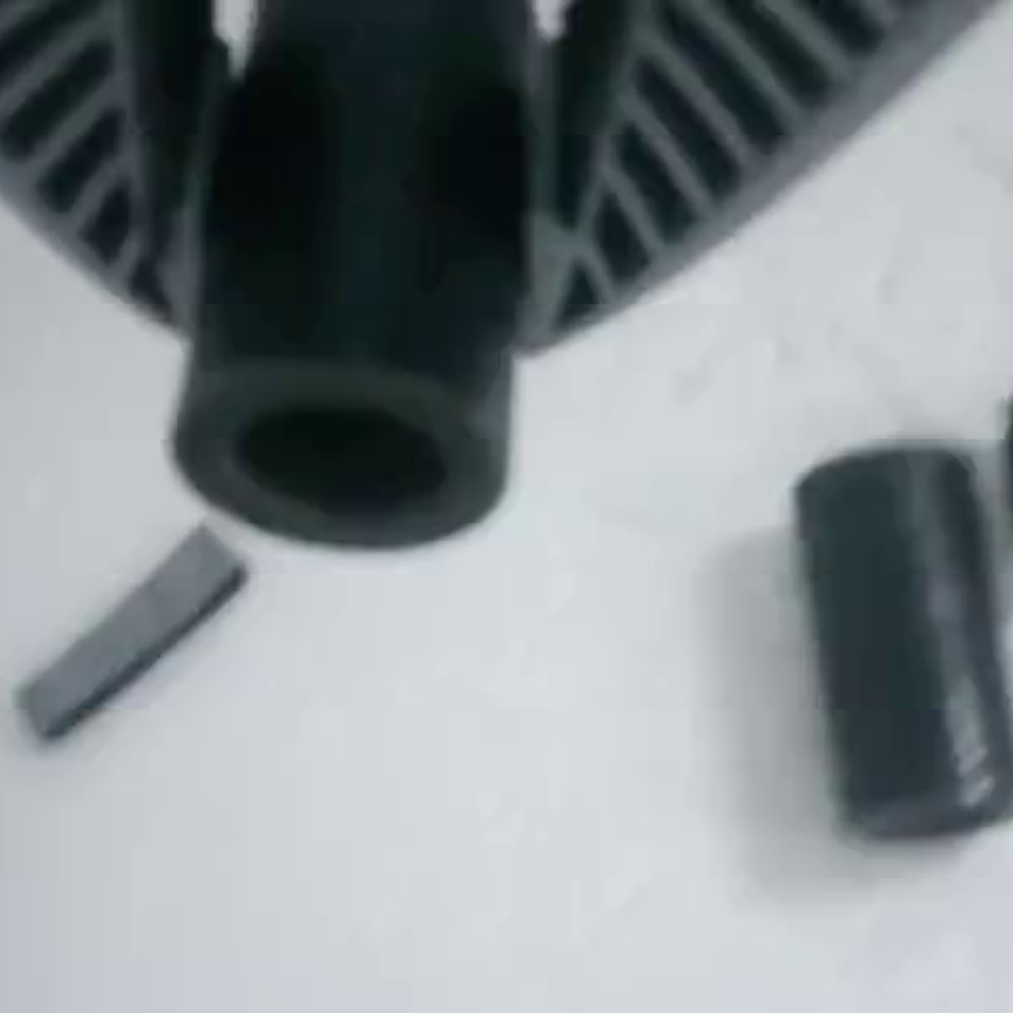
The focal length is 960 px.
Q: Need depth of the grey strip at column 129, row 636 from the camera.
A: Its depth is about 20.3 centimetres.
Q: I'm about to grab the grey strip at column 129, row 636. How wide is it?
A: Best guess: 1.4 centimetres.
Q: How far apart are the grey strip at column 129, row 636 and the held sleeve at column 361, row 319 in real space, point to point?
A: Around 13.1 centimetres, point to point.
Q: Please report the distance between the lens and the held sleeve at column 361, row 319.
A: 10.4 centimetres.
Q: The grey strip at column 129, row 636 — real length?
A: Somewhere around 6.0 centimetres.
